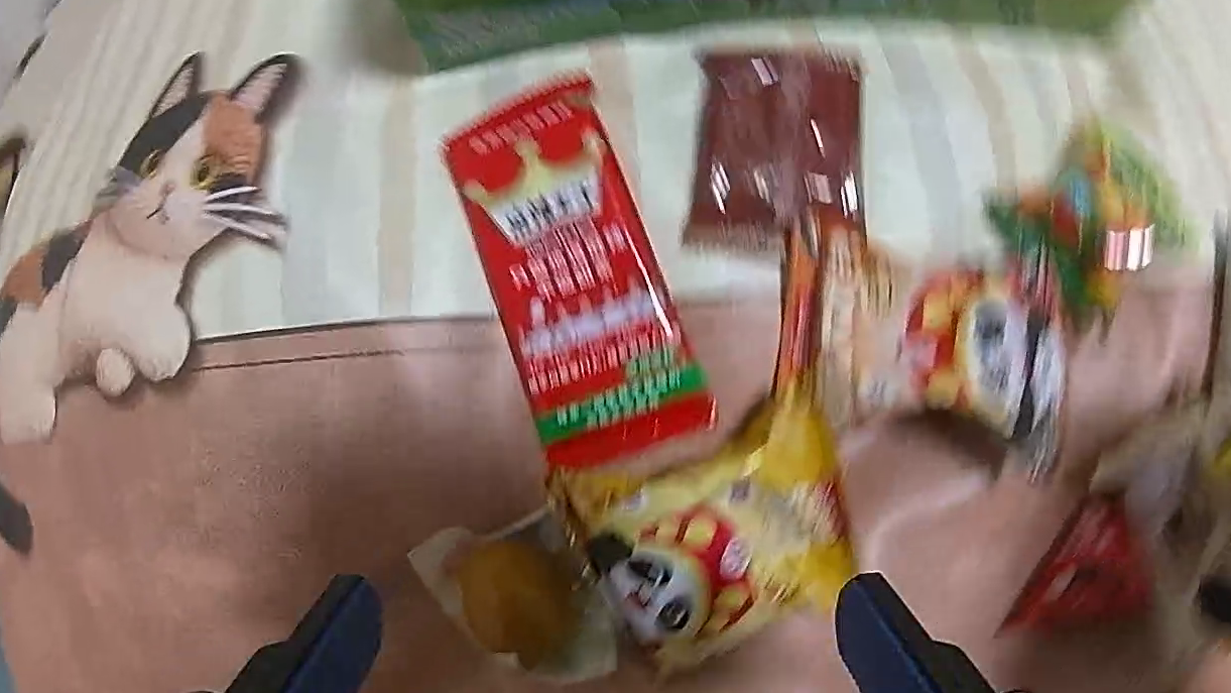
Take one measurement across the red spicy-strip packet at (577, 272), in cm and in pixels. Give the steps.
True span ≈ 5.3 cm
Opposite edges: (495, 301), (650, 247)
Span in pixels = √((650 − 495)² + (301 − 247)²) = 164 px
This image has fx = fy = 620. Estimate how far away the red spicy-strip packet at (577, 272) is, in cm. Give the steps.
Distance = focal length × true span / span in pixels = 620 × 5.3 / 164 = 20.0 cm
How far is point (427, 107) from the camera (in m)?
0.211
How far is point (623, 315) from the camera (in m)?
0.194
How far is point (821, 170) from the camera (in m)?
0.192
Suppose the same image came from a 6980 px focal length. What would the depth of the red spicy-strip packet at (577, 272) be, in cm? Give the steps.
Distance = focal length × true span / span in pixels = 6980 × 5.3 / 164 = 225.6 cm
